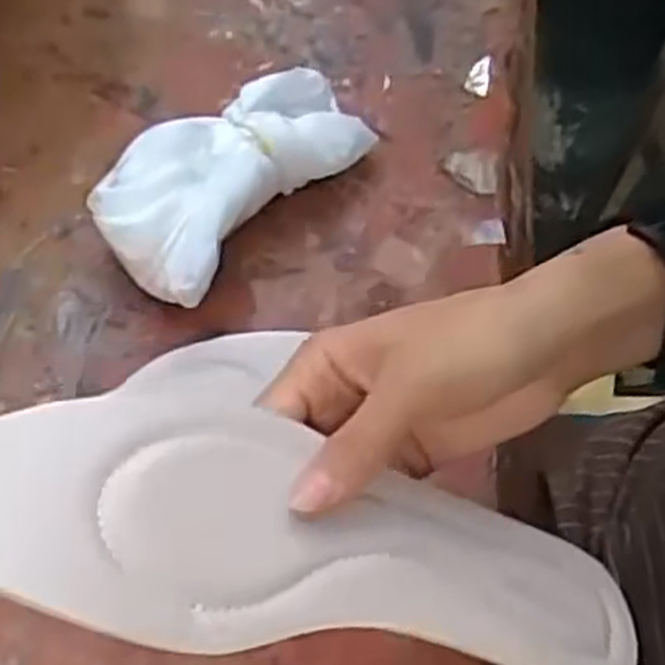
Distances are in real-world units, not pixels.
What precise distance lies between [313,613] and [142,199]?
0.803 ft

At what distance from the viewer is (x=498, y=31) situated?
1.951 feet

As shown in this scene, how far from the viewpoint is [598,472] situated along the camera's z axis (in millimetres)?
514

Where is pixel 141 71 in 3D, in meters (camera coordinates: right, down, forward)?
(-0.111, -0.152, 0.568)

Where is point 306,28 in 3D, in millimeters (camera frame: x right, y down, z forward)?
(-16, -183, 593)

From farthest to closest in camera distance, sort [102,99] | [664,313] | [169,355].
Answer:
[102,99], [169,355], [664,313]

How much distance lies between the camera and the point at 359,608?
311 mm

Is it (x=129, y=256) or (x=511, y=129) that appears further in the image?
(x=511, y=129)

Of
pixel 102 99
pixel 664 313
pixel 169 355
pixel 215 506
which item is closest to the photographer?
pixel 215 506

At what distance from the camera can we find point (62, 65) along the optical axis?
0.571 meters

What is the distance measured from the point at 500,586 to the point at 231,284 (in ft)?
0.741

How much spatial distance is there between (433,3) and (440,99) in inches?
3.05

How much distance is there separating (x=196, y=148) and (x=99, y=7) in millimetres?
170

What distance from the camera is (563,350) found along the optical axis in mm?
353

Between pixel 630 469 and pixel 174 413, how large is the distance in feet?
0.783

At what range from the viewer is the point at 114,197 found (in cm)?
47.3

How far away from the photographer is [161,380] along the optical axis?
462 millimetres

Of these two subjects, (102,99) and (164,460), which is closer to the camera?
(164,460)

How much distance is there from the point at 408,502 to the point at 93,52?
36.7 cm

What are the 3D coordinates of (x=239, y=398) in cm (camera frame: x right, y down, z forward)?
(-4.4, 3.2, 46.1)

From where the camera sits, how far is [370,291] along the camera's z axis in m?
0.504

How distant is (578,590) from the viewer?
35.9 centimetres

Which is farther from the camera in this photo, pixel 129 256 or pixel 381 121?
pixel 381 121
